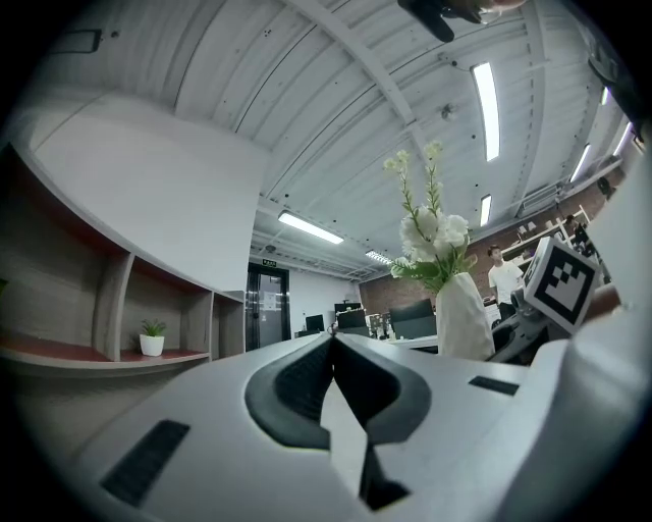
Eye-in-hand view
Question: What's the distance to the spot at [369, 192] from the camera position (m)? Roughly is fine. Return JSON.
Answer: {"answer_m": 2.2}

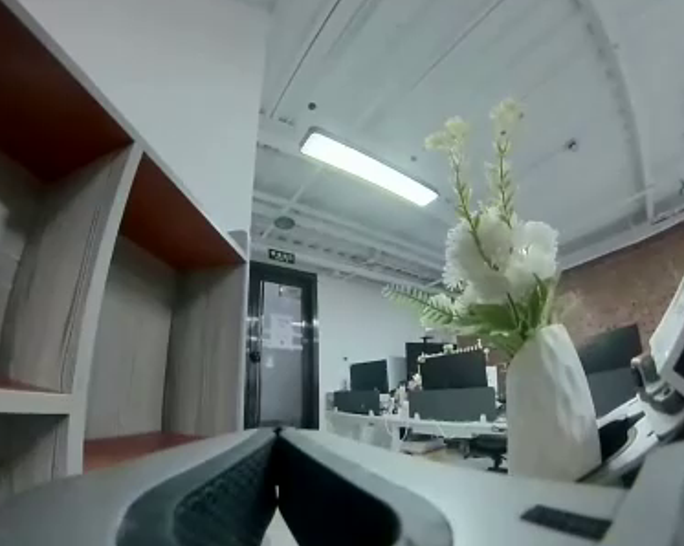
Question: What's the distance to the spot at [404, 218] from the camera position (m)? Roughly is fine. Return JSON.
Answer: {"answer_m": 3.2}

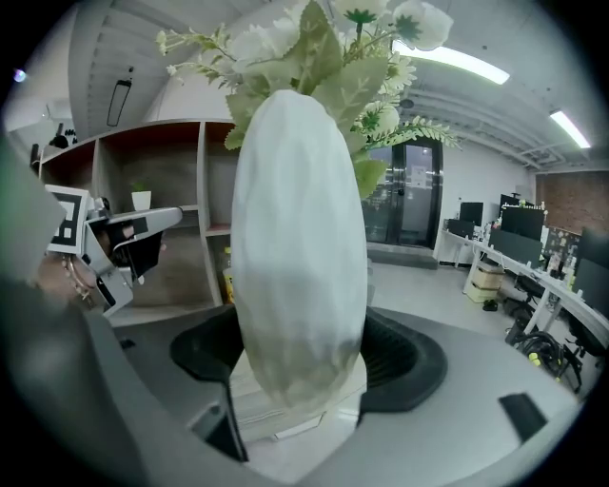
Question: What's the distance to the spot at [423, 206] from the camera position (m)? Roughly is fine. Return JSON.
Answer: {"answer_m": 2.4}

